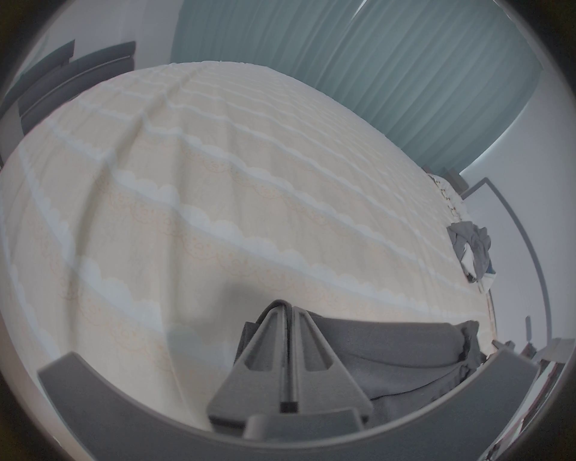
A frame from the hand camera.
Looking at this photo, what's the depth of the surface at (399, 290), in metres?

0.157

Does the surface at (244, 182) sit beyond the 0.07 m mark from the camera? (Y/N)

Y

How far off is the surface at (195, 100) from whoever took this picture, in metres?

0.189

